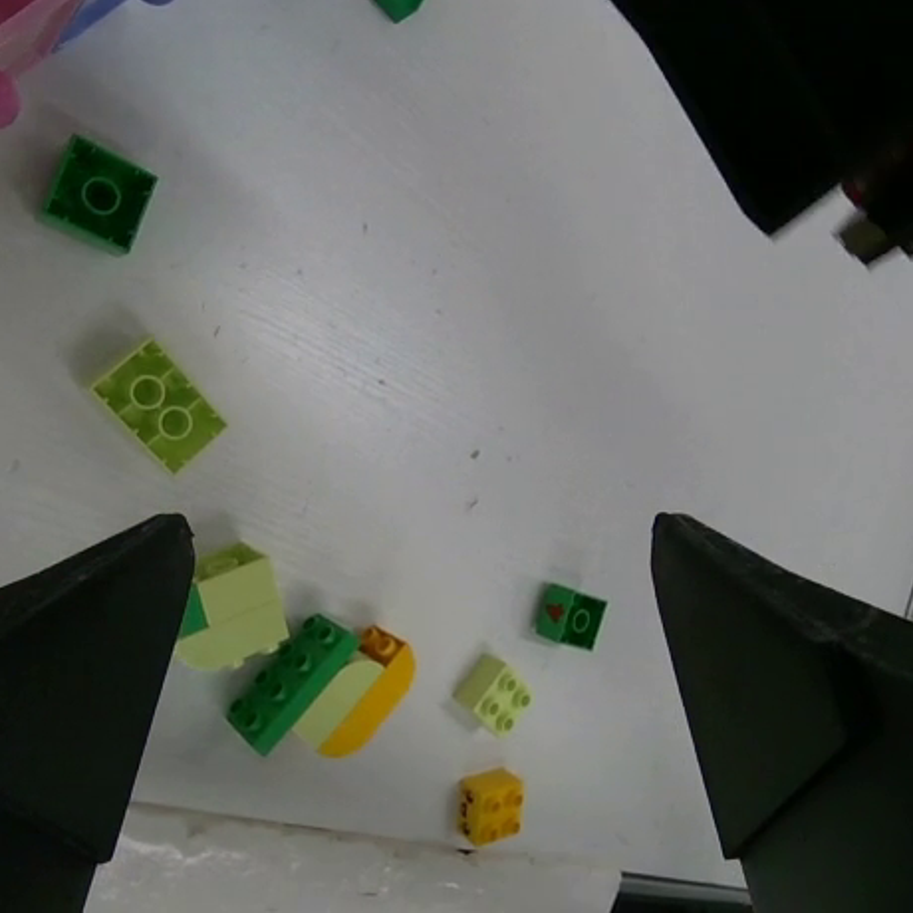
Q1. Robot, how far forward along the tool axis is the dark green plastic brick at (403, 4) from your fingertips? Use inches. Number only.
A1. 11.8

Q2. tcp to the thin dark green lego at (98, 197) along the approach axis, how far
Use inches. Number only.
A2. 6.6

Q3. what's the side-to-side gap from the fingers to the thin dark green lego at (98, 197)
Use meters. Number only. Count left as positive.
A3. 0.121

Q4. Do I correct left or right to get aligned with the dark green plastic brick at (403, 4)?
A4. left

